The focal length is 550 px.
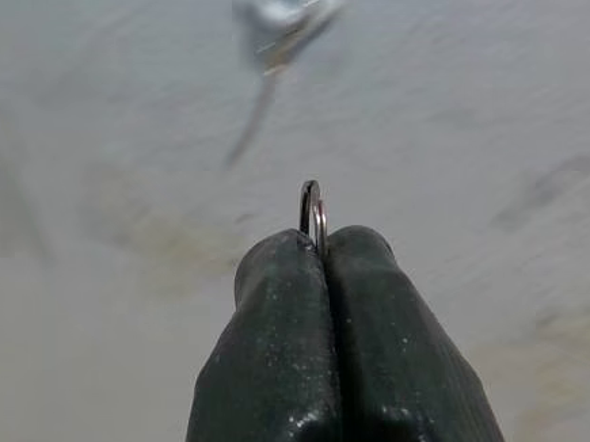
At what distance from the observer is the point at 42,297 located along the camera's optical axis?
1.267 feet

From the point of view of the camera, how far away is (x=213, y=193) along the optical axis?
1.050 ft

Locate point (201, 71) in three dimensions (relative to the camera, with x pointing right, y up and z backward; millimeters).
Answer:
(-52, 83, -304)

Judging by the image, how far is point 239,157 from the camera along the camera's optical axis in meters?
0.308

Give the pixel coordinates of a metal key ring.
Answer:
[311, 205]

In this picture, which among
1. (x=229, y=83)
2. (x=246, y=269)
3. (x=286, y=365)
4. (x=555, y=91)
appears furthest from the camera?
(x=229, y=83)

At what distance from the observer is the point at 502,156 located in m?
0.263

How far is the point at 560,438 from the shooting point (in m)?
0.286

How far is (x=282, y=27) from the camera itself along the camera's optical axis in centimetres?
28.1

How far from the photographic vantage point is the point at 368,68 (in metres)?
0.273

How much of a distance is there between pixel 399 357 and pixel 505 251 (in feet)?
0.755

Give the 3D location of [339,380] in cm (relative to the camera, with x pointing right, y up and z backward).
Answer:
(0.5, -1.9, -6.4)

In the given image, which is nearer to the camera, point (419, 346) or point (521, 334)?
point (419, 346)

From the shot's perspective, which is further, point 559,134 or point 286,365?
point 559,134

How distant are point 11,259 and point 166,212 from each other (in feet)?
0.460

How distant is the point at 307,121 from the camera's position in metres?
0.290

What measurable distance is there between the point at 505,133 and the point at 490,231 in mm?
48

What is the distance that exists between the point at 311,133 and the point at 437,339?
232 millimetres
